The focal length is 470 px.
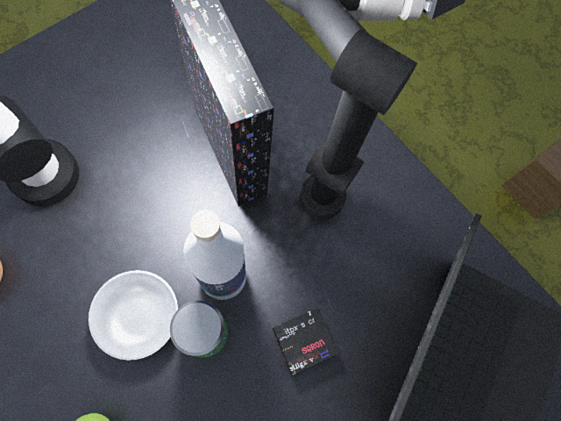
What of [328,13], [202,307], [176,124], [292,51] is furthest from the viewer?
[292,51]

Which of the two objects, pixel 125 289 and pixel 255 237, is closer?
pixel 125 289

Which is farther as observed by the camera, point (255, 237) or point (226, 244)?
point (255, 237)

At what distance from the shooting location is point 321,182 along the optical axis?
708 mm

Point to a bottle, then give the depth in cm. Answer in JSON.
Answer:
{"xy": [216, 255], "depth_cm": 54.7}

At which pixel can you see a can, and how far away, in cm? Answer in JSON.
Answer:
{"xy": [198, 329], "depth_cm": 63.6}

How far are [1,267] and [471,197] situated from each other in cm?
148.4

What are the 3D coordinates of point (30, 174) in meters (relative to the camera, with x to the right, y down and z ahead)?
(-0.374, -0.054, 0.698)

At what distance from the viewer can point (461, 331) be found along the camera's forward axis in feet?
2.47

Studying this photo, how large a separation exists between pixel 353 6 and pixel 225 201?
1.212ft

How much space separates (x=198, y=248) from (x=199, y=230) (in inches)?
2.65

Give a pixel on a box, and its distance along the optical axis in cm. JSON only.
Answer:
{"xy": [226, 96], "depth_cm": 54.7}

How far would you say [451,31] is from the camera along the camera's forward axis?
1.92 metres

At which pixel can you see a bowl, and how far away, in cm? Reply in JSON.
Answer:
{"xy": [132, 315], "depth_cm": 73.9}

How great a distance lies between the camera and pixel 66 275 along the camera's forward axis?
0.76m

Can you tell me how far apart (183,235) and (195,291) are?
3.85 inches

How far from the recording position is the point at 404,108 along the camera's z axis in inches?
70.67

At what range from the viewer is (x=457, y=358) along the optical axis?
738 mm

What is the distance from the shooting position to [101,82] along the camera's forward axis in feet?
2.87

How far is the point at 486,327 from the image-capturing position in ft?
2.48

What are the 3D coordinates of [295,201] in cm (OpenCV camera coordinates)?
(2.7, -1.6, 81.9)
